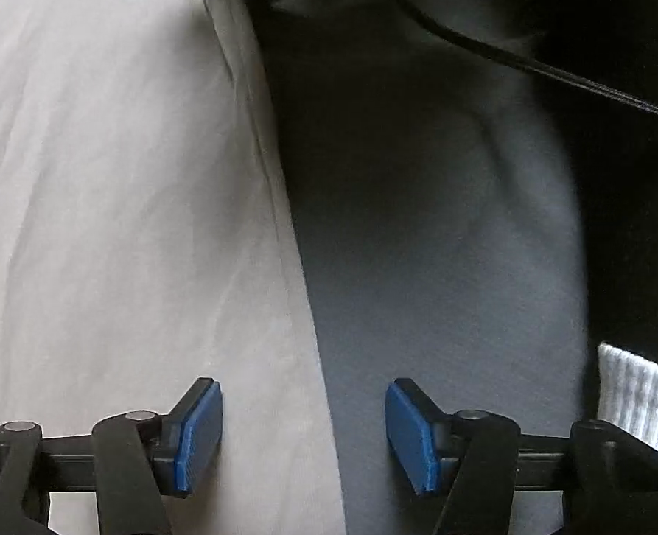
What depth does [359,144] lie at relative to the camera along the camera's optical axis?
181mm

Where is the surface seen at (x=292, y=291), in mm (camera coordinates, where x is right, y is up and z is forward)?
(-11, -7, 174)

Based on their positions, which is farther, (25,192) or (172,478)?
(25,192)

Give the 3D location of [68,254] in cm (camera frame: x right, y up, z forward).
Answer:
(-9.3, 0.5, 18.9)

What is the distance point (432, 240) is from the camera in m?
0.170

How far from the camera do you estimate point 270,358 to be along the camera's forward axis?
170 millimetres

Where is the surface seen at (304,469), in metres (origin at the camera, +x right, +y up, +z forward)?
(-0.007, -0.059, 0.160)

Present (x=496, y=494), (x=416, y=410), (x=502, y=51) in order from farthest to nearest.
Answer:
(x=502, y=51) > (x=416, y=410) > (x=496, y=494)

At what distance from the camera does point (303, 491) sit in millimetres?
159

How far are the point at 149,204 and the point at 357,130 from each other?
0.075m

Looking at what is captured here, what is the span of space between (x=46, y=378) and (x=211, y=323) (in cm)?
6.6

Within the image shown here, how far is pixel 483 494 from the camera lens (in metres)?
0.078

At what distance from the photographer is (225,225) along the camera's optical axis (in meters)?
0.182

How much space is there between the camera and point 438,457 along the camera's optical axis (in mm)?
104

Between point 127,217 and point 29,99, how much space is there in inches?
3.26

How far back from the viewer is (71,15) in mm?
220

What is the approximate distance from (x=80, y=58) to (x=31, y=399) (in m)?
0.139

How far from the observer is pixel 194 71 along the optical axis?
200 millimetres

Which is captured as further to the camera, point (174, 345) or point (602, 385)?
point (174, 345)

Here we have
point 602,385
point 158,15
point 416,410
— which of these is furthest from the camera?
point 158,15

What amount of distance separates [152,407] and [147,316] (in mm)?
30

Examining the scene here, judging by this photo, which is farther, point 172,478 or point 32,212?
point 32,212

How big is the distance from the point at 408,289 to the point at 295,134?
0.064 metres
